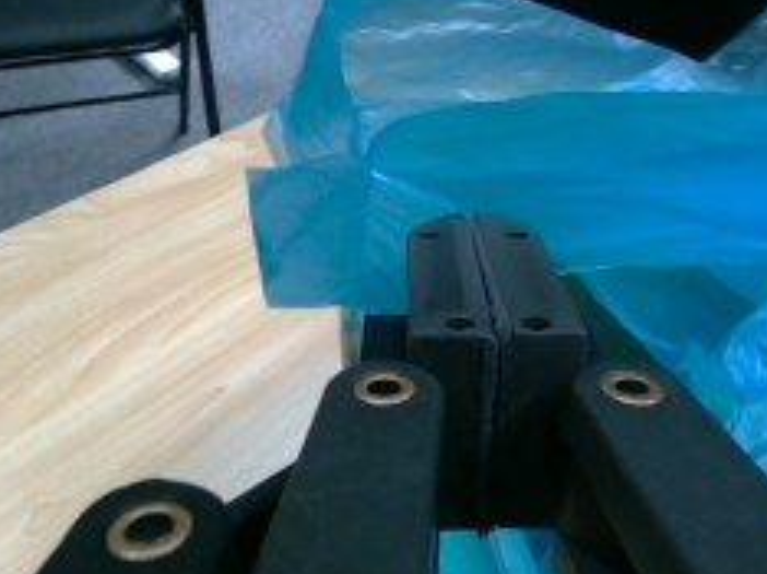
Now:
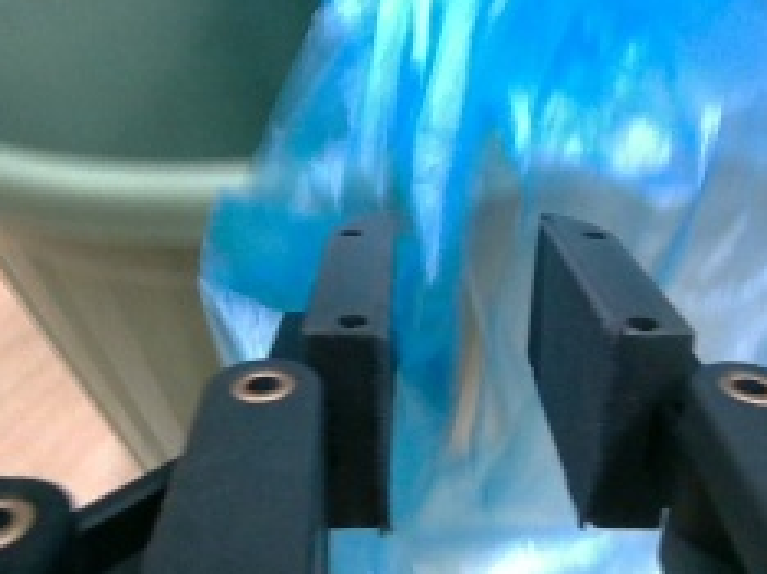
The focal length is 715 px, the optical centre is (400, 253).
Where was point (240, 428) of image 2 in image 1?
on the gripper
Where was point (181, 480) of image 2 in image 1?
on the gripper
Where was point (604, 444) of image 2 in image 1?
on the gripper
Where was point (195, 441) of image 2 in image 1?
on the gripper
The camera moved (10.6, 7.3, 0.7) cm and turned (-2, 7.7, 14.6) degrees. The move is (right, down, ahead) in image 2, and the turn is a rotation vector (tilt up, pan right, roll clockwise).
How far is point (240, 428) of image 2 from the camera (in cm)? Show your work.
Match in image 1: it moves with the camera, so can't triangulate
Depth by eye ≈ 6.4 cm
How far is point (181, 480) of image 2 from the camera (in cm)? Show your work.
Match in image 1: it moves with the camera, so can't triangulate
Depth by eye ≈ 5.8 cm
